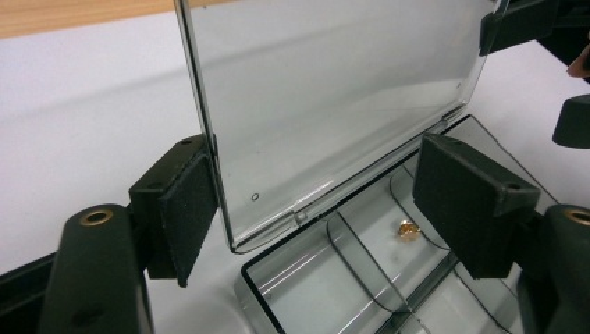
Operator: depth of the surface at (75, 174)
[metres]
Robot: 0.155 metres
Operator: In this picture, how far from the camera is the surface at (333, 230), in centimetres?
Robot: 17.1 centimetres
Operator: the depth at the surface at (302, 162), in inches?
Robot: 4.6 inches
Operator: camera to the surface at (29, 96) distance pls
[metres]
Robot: 0.168 metres
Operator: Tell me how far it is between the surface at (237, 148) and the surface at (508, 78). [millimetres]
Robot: 364 millimetres
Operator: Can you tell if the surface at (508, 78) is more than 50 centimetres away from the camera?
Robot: no
